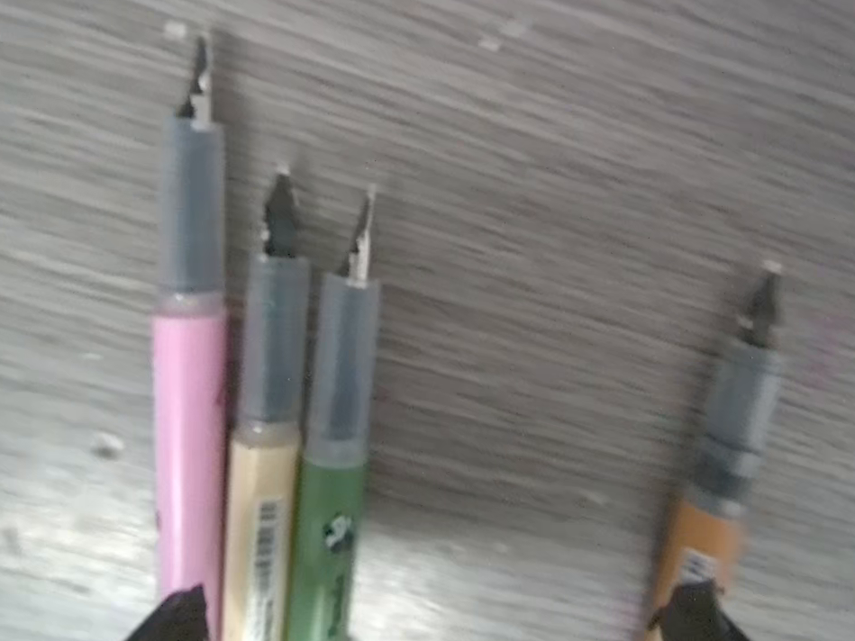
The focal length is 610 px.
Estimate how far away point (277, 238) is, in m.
0.11
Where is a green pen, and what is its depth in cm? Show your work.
Pixel: (337, 433)
Opposite edges: (297, 496), (362, 503)
Apparent span = √((362 − 297)² + (503 − 496)²) = 65 px
Real span ≈ 1.2 cm
Distance = focal length × real span ÷ apparent span = 610 × 1.2 ÷ 65 = 11.3 cm
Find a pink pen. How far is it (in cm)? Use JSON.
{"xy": [193, 182], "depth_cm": 10.4}
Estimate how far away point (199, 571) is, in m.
0.11
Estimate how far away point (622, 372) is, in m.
0.12
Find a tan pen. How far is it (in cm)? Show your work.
Pixel: (277, 298)
Opposite edges: (228, 487), (294, 493)
Apparent span = √((294 − 228)² + (493 − 487)²) = 66 px
Real span ≈ 1.2 cm
Distance = focal length × real span ÷ apparent span = 610 × 1.2 ÷ 66 = 11.1 cm
